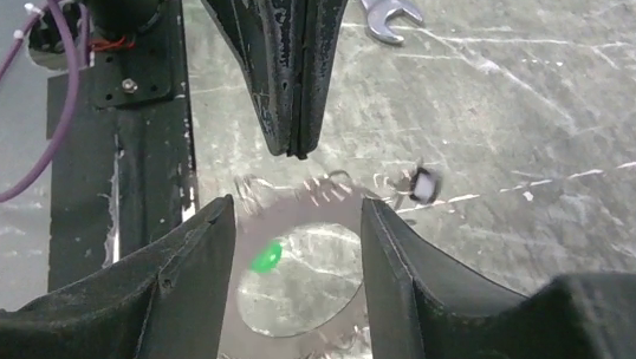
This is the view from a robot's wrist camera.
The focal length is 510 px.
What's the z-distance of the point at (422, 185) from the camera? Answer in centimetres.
40.7 cm.
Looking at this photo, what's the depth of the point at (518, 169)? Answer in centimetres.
40.6 cm.
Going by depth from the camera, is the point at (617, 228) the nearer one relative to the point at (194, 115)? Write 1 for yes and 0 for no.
1
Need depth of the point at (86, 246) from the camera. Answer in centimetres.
40.4 cm.
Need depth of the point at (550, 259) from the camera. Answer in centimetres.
37.9 cm.
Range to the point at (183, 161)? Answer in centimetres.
42.8 cm.
